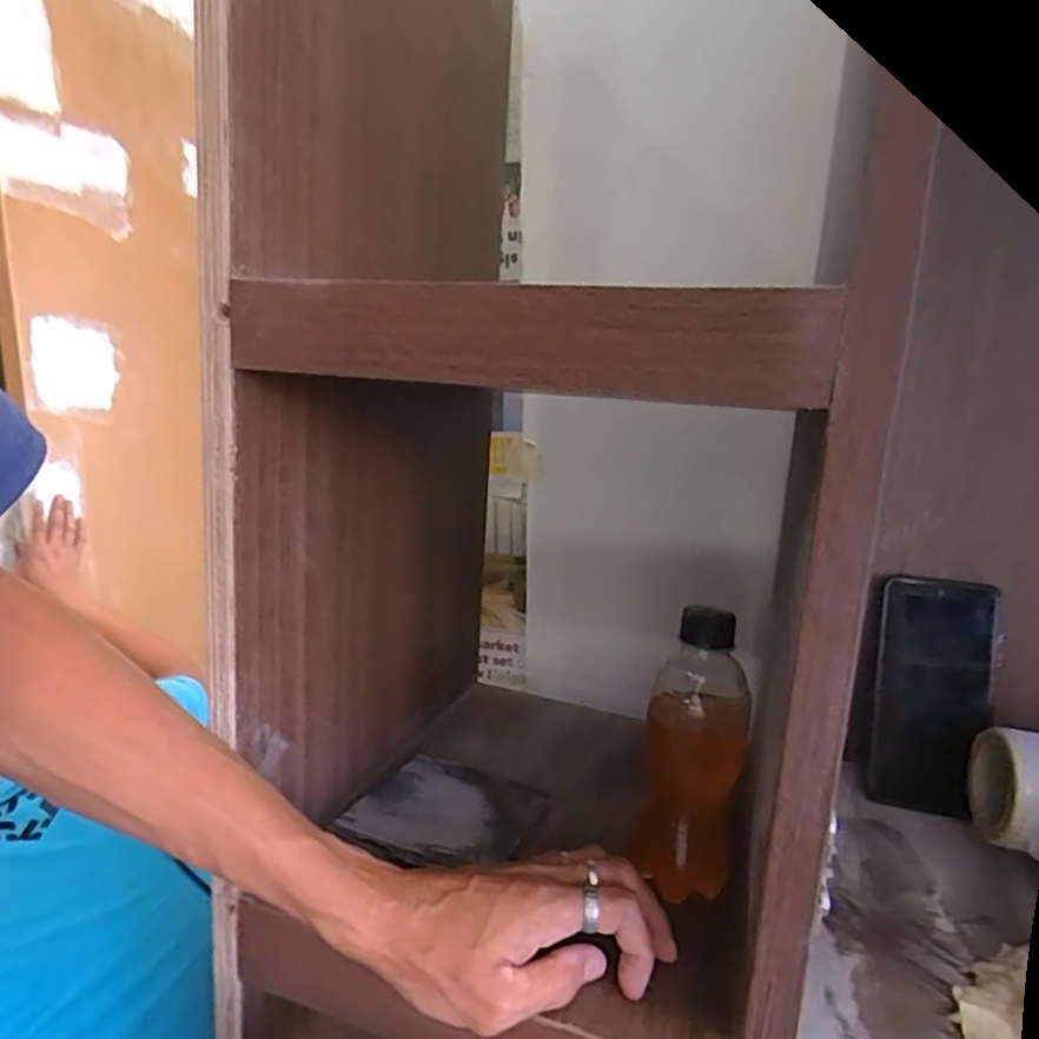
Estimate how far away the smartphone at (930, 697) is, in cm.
49.3
